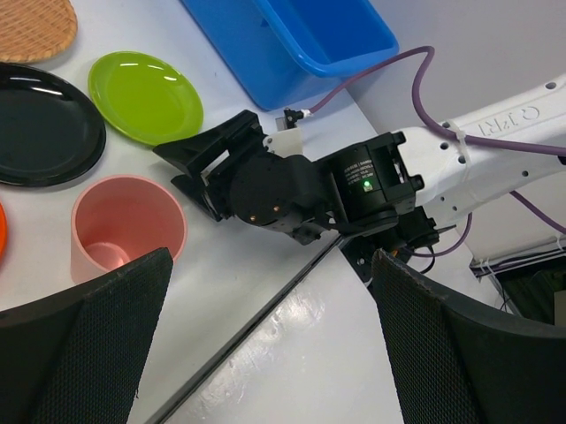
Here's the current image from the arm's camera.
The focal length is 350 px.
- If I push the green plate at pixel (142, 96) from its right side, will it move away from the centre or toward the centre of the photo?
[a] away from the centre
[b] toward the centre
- [a] away from the centre
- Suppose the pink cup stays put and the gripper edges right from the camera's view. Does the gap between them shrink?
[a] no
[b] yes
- [a] no
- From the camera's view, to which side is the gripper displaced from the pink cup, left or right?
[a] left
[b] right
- [b] right
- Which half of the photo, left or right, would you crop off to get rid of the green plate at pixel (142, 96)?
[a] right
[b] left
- [b] left
